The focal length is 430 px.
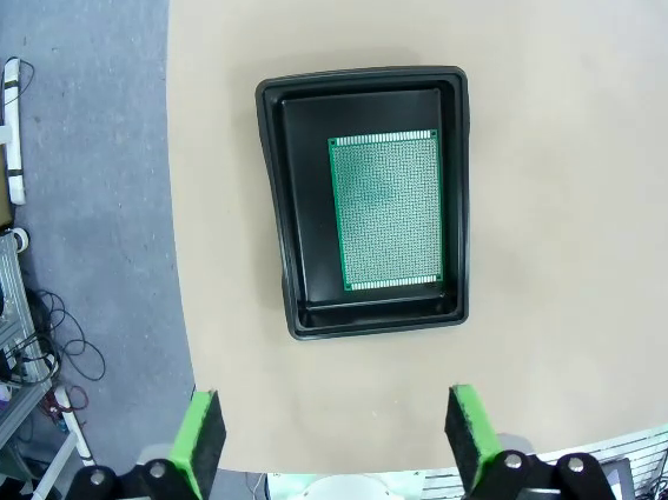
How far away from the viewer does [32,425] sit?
59.46 inches

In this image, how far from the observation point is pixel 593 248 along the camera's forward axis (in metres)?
0.331

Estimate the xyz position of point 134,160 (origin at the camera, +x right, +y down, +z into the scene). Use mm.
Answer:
(-578, -264, 1129)

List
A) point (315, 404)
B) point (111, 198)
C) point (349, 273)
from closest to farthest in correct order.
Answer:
point (349, 273)
point (315, 404)
point (111, 198)

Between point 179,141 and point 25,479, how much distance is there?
1844 millimetres

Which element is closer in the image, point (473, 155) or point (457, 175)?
point (457, 175)

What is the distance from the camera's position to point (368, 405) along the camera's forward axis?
1.231ft

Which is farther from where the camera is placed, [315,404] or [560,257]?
[315,404]

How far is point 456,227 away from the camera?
0.962ft

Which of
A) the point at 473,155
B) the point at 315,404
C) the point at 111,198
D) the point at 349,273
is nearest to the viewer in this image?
the point at 473,155

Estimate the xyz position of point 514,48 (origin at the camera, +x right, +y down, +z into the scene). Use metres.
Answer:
(0.136, -0.154, 0.278)

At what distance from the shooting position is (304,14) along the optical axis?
0.887ft

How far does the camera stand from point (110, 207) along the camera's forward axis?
117.1 cm

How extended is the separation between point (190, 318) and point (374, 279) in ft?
0.516

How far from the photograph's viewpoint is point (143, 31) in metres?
1.008

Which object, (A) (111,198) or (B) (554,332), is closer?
(B) (554,332)

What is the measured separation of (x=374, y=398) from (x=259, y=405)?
0.106 m

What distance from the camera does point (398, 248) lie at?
32.5cm

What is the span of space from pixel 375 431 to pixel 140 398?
52.11 inches

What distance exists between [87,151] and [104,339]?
65.0cm

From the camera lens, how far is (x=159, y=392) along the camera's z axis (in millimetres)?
1394

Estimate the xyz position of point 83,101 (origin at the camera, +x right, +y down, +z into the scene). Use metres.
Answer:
(-0.745, -0.449, 1.062)

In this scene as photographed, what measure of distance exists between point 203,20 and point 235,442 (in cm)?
38.1
